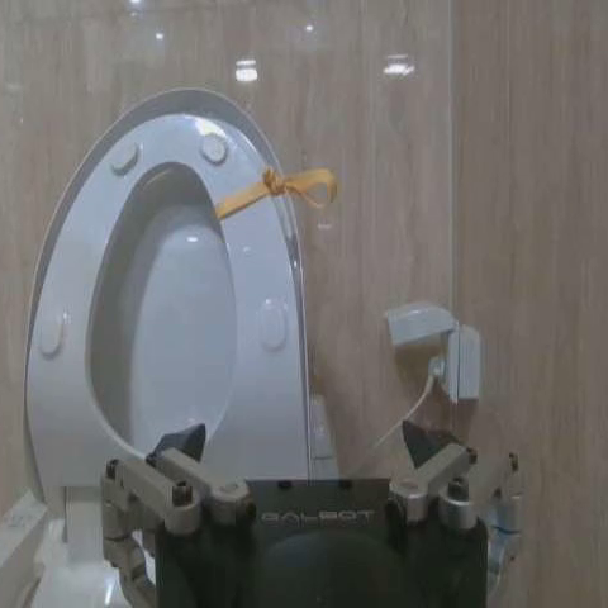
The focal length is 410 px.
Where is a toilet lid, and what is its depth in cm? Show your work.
Position in the image: (166, 309)
Edges: (34, 293), (299, 280)
Size in the image = sqrt((299 - 34)**2 + (293 - 280)**2) = 265 px
Real size ~ 36.7 cm
Distance from the camera = focal length * real size / size in the image = 410 * 36.7 / 265 = 56.8 cm
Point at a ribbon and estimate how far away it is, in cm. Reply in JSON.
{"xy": [274, 184], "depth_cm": 54.4}
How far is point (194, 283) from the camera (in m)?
0.61
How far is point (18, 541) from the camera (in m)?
0.52
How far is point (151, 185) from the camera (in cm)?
58.5
